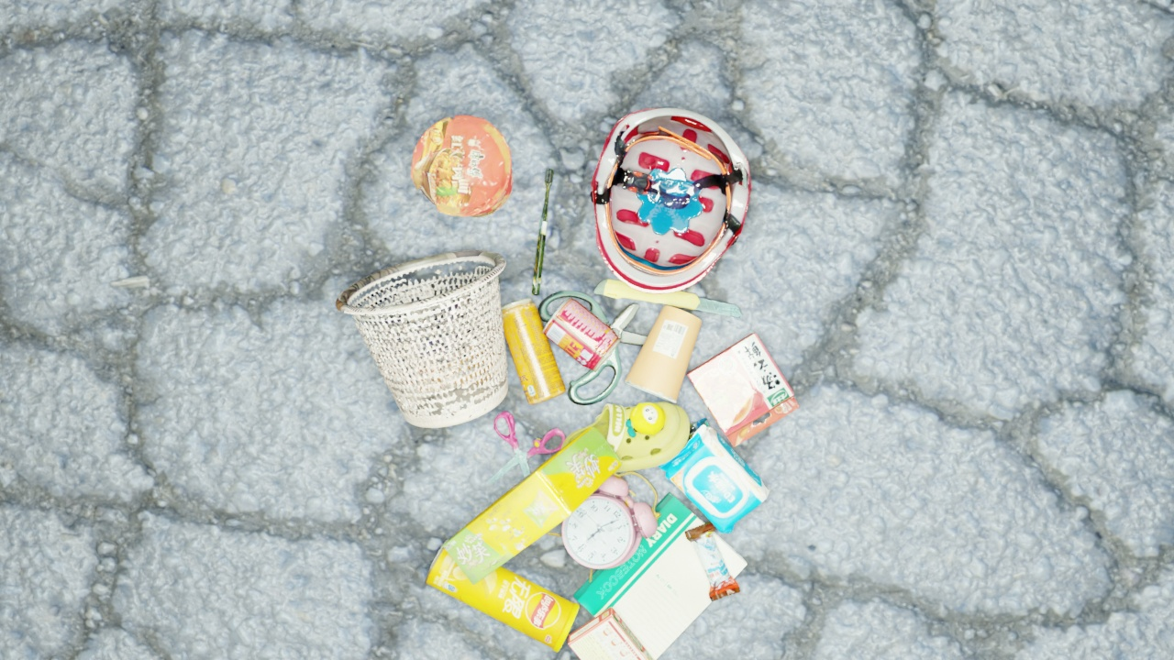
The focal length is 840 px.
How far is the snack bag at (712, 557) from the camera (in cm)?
117.9
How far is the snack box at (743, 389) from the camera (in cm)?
118.2
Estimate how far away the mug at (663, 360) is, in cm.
117.9
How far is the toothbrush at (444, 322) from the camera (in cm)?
123.2
